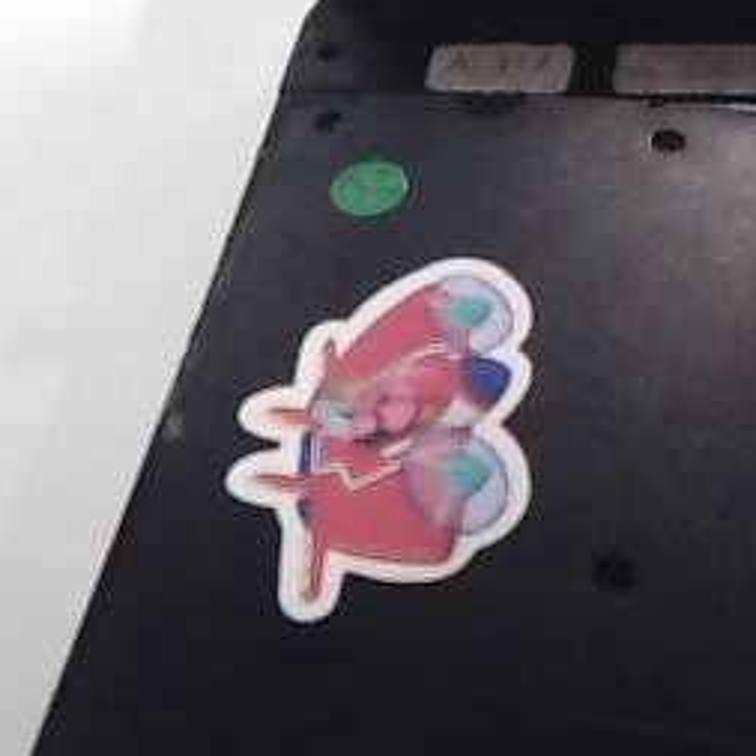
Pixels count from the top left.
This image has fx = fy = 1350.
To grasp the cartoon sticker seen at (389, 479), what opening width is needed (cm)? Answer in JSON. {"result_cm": 3.5}
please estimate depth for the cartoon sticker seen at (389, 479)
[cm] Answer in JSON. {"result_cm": 14.9}
